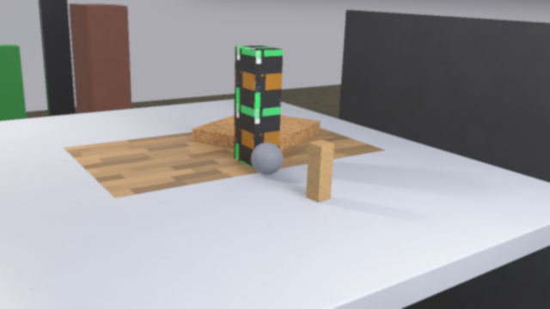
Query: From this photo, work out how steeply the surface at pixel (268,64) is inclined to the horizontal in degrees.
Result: 90
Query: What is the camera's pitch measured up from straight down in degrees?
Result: 73
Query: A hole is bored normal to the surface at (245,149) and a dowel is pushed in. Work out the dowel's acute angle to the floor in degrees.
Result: 0
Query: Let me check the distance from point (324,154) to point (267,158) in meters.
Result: 0.098
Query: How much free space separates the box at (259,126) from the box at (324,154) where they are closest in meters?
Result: 0.113
